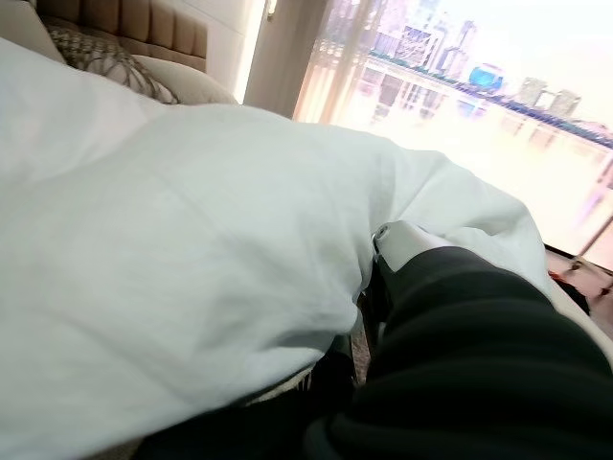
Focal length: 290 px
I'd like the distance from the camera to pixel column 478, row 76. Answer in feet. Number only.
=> 6.8
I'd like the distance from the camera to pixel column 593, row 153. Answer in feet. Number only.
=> 6.6
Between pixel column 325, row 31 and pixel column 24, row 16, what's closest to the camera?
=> pixel column 24, row 16
